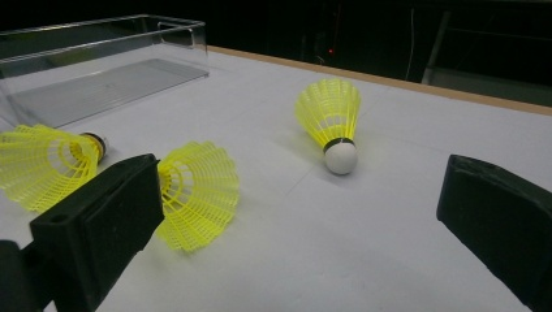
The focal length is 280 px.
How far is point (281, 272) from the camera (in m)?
0.16
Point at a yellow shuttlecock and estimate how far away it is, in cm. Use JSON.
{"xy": [328, 100], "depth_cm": 25.0}
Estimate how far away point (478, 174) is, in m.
0.07
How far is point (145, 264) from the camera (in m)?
0.17
